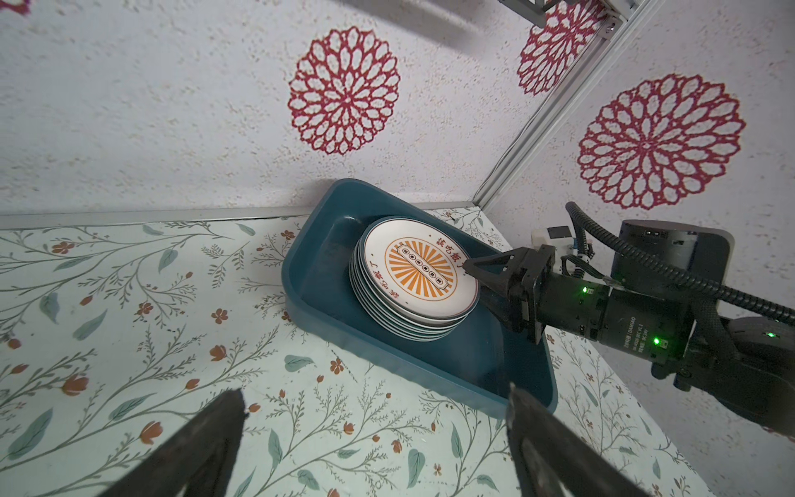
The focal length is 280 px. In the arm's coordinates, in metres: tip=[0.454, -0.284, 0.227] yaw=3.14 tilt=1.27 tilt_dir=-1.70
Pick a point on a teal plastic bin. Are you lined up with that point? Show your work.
Teal plastic bin: at (318, 276)
Spot straight below the gripper: (280, 488)
Gap right in the picture ≈ 0.002 m
Gap up in the picture ≈ 0.213 m
Picture right, in the arm's axes = (cos(yaw), sin(yaw)) = (cos(3.14), sin(3.14)) = (-1.000, 0.002)
Picture up, in the arm's axes = (-sin(yaw), cos(yaw)) = (-0.002, -1.000)
Move = gap right * picture right + gap up * picture up = 0.002 * (-1.000, 0.002) + 0.213 * (-0.002, -1.000) = (-0.002, -0.213) m
New position = tip + move = (0.454, -0.284) + (-0.002, -0.213) = (0.452, -0.497) m
Length of the move = sqrt((-0.002)^2 + (-0.213)^2) = 0.213 m
Lined up (within 0.02 m)? 0.213 >= 0.02, so no
